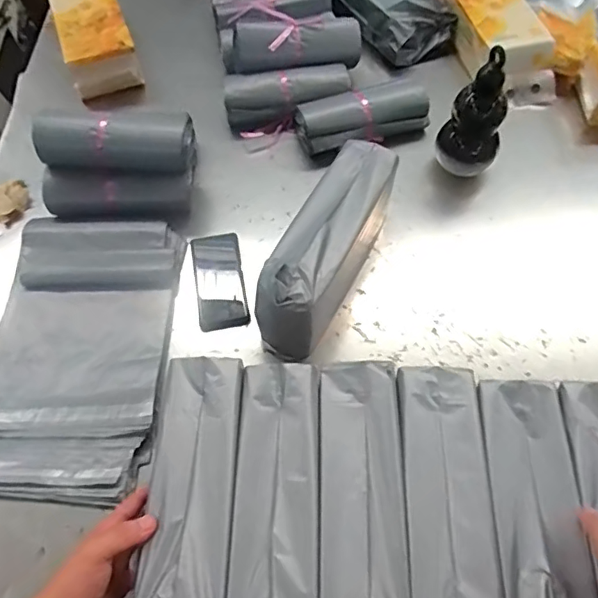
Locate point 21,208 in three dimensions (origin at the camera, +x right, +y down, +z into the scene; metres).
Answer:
(-0.485, -0.158, 0.938)

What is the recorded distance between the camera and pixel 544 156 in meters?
1.131

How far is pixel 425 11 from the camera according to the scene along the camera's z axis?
1.116m

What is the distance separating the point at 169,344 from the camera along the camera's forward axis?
79.0 cm

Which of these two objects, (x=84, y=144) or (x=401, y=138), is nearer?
(x=84, y=144)

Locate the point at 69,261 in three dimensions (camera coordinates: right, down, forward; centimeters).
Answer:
(-36.6, -6.0, 85.5)

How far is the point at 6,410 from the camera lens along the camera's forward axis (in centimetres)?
73.4

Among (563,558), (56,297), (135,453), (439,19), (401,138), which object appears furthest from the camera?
(439,19)

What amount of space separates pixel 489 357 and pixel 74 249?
2.188 feet

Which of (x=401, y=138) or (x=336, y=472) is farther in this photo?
(x=401, y=138)

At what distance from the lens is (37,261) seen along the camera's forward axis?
33.74 inches

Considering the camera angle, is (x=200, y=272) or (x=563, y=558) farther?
(x=200, y=272)

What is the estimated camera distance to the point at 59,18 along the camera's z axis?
114.0 cm

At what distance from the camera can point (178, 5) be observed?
4.744ft

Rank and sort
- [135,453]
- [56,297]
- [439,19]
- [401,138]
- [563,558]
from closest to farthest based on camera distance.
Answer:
[563,558], [135,453], [56,297], [401,138], [439,19]

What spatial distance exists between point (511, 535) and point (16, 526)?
22.90 inches

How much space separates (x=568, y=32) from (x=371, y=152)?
0.619 m

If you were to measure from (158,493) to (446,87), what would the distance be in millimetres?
1005

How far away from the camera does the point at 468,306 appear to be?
83.3 centimetres

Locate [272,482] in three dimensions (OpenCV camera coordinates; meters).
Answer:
(-0.027, 0.191, 0.556)

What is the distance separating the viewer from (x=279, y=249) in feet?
2.322

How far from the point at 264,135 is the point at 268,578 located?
77.4cm

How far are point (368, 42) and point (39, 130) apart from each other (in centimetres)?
69.7
